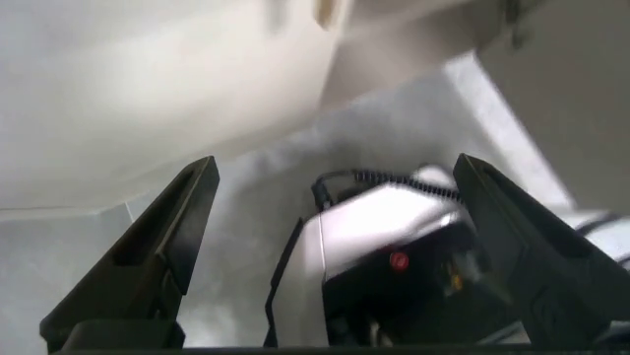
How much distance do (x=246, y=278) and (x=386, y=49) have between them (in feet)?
1.84

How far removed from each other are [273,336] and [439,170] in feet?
1.24

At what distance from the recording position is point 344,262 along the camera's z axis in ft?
1.63

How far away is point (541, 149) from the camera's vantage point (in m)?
0.64

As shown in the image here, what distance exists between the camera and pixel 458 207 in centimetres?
51.2

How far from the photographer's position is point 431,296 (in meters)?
0.49

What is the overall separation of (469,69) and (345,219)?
1.819 ft

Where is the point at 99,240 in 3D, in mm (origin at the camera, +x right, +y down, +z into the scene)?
(-385, 104, 574)

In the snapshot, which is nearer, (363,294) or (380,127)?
(363,294)

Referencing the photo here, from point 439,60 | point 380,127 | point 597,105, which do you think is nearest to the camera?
point 597,105

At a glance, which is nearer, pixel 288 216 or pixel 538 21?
pixel 538 21

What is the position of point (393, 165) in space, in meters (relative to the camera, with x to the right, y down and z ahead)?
(0.188, -0.041, 0.754)

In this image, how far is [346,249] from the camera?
0.50 metres

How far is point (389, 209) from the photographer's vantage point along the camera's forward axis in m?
0.50

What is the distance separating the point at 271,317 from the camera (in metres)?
0.50

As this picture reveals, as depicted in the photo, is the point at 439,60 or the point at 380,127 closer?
the point at 439,60

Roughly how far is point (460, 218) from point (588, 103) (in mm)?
274

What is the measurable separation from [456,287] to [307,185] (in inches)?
14.63

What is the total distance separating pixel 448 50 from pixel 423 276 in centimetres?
45.0

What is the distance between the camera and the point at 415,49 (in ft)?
2.11

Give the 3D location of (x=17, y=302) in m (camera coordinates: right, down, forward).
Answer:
(-0.354, 0.143, 0.380)

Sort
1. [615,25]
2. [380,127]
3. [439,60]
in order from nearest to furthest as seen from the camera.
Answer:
[615,25] → [439,60] → [380,127]

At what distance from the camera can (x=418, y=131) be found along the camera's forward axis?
766 millimetres
